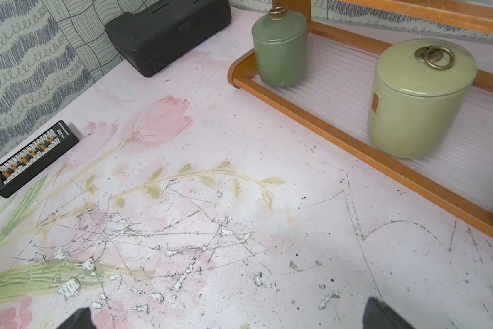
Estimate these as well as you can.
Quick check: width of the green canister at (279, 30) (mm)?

71 millimetres.

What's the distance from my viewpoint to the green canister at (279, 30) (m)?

0.37 metres.

